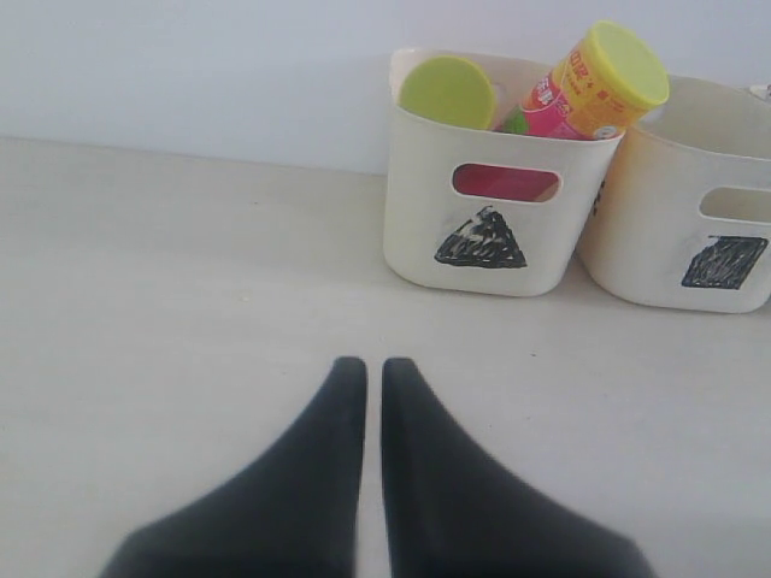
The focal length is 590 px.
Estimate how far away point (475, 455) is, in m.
0.08
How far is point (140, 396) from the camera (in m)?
0.36
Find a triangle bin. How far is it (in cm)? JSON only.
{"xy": [493, 181], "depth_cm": 42.7}
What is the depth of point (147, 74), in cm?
61.9
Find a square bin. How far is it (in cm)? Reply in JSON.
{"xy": [705, 206], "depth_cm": 44.5}
